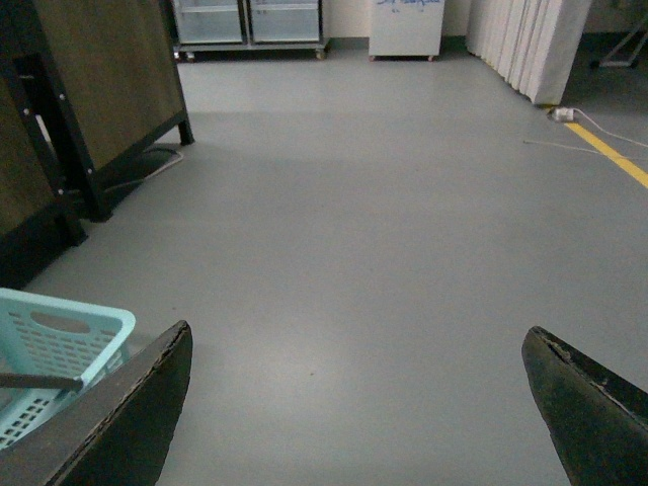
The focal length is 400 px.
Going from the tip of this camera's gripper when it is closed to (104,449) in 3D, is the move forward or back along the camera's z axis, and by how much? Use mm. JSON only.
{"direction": "back", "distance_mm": 35}

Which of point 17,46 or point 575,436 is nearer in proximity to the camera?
point 575,436

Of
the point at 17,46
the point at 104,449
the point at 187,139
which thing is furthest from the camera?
the point at 187,139

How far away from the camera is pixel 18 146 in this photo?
0.89 m

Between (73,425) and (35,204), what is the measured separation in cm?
108.3

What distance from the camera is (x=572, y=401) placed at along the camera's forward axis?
0.08 metres

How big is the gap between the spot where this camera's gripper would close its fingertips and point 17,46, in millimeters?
1165

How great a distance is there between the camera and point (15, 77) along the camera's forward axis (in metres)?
0.88

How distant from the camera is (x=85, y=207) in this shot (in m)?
1.15

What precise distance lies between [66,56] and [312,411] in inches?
40.37

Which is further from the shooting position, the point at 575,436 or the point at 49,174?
the point at 49,174

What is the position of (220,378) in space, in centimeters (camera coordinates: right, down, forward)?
(-18.4, 23.1, 71.3)

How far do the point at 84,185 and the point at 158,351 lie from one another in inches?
47.33

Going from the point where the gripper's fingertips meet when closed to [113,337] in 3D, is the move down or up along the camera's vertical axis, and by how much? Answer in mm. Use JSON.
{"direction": "down", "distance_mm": 109}

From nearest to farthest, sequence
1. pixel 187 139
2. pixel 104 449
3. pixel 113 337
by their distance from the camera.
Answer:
pixel 104 449 < pixel 113 337 < pixel 187 139

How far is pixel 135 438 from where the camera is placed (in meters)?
0.07

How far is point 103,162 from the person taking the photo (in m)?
1.15

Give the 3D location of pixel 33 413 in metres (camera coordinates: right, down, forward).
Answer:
(-0.485, 0.277, 0.666)

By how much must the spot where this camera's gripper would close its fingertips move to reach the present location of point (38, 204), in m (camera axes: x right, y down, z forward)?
(-0.682, -0.126, 0.843)

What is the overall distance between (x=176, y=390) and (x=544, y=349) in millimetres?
83

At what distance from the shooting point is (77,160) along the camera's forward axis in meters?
1.06

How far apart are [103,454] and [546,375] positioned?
0.295 ft

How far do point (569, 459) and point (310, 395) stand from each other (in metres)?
0.63

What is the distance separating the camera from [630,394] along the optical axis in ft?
0.24

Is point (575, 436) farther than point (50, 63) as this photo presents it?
No

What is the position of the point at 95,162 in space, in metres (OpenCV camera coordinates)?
(-0.636, -0.238, 1.112)

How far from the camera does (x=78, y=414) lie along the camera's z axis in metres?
0.07
